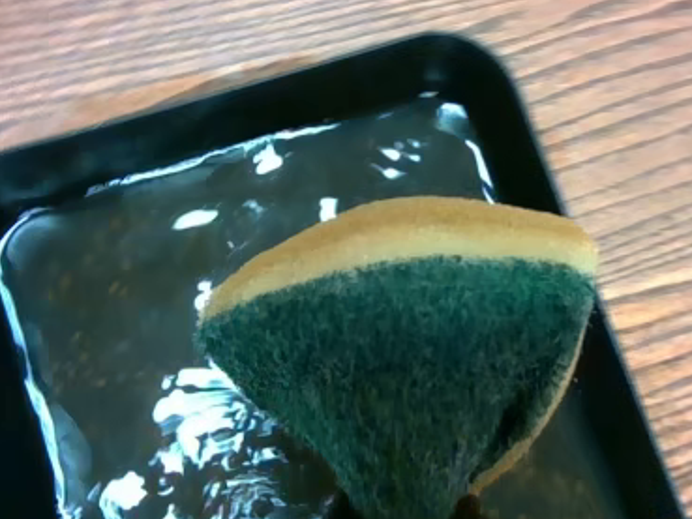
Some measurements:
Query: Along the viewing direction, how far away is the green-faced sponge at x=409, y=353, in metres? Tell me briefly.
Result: That's 0.072 m.
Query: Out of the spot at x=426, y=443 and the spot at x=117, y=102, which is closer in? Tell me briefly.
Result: It looks like the spot at x=426, y=443 is nearer.
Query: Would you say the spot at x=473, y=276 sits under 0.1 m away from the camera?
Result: yes
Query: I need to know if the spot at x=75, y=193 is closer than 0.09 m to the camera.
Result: no
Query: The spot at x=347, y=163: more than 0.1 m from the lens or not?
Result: yes
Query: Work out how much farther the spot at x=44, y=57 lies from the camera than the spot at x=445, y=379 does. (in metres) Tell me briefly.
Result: It's 0.166 m farther away.
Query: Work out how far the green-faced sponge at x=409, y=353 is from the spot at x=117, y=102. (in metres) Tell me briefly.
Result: 0.200 m or so.
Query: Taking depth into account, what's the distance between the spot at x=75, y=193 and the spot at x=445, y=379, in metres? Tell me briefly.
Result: Estimated: 0.182 m.
